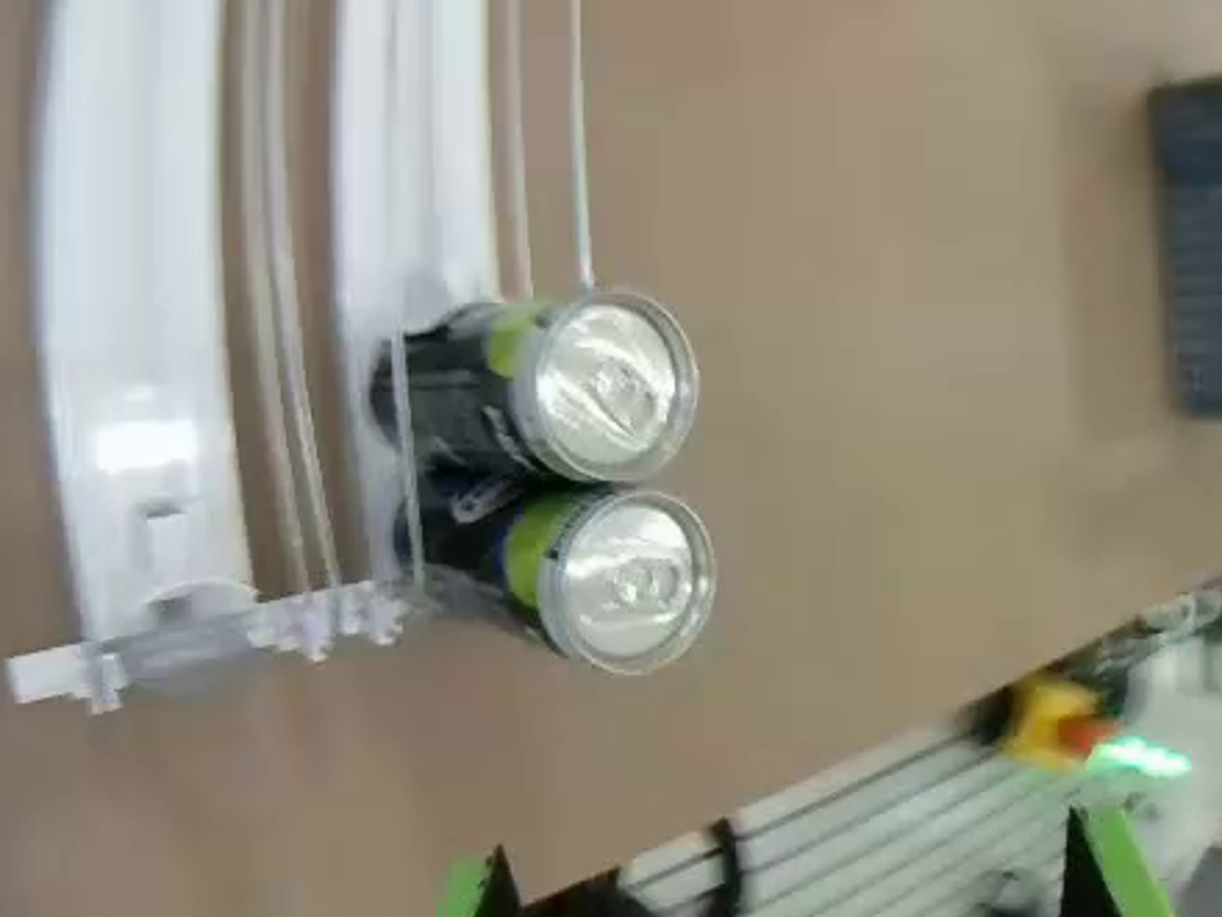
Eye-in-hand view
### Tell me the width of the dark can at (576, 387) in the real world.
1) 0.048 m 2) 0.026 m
1

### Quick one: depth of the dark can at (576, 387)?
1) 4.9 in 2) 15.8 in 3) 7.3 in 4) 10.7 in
4

